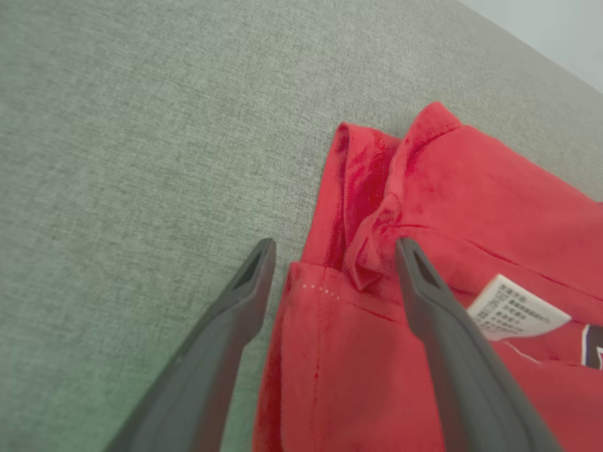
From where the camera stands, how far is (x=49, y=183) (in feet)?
0.347

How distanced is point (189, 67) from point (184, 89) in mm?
12

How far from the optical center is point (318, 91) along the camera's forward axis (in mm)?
148

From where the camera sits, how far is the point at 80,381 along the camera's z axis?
0.301ft

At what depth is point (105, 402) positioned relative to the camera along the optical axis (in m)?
0.092

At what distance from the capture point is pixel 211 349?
7.0 cm

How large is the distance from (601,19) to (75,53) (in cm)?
61.2

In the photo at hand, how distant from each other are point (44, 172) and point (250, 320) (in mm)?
86

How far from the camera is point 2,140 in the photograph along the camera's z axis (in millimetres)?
107

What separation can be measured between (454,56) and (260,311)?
0.721ft

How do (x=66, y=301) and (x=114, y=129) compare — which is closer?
(x=66, y=301)

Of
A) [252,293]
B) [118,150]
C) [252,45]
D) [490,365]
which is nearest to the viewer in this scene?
[490,365]

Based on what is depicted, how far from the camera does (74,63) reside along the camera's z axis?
0.123m

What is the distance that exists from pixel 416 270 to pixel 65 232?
0.111 m

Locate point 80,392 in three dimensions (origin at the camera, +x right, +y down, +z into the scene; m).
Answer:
(-0.065, 0.049, 0.091)

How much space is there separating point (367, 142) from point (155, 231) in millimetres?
89

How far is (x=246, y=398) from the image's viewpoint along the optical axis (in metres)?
0.100

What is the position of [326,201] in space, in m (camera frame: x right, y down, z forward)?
(0.011, -0.010, 0.125)

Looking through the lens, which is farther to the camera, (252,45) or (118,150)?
(252,45)

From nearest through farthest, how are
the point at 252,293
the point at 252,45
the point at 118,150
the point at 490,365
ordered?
the point at 490,365
the point at 252,293
the point at 118,150
the point at 252,45

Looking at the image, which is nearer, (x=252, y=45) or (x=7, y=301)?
(x=7, y=301)

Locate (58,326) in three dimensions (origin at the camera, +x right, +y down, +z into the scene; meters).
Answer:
(-0.073, 0.030, 0.095)

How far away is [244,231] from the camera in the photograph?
116 millimetres
